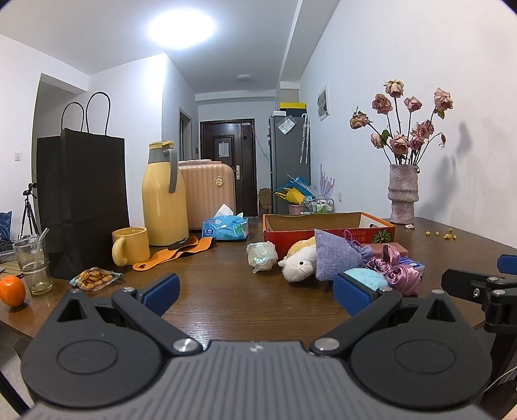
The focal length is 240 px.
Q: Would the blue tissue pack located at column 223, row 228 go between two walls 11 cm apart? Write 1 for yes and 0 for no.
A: 1
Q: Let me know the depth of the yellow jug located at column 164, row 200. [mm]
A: 654
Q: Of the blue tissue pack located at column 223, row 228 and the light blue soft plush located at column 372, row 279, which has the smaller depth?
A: light blue soft plush
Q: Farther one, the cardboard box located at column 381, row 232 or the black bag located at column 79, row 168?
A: cardboard box
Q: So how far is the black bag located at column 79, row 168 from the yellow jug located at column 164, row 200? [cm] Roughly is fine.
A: 28
